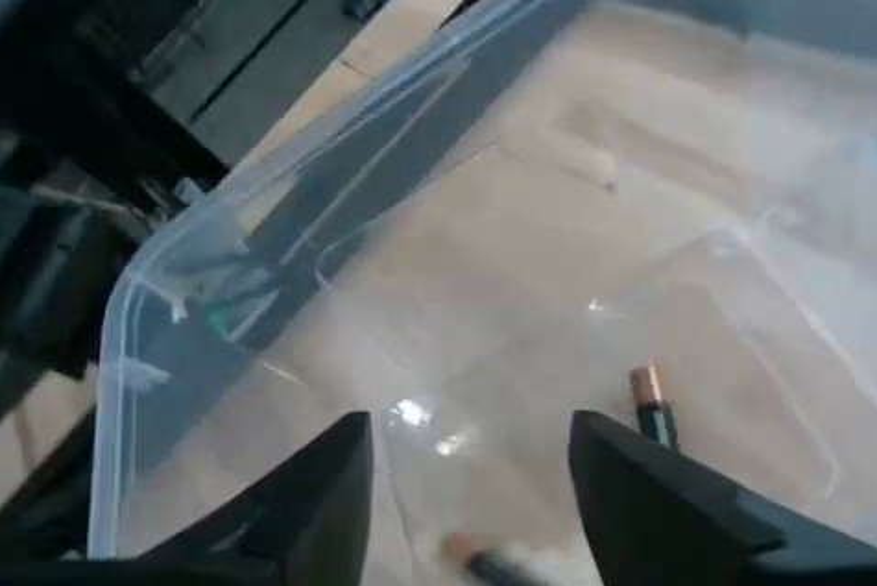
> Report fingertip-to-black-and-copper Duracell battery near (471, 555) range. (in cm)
About 18.7 centimetres
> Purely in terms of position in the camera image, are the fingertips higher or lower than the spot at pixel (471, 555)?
Higher
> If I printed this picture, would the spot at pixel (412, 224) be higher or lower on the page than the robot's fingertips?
Higher
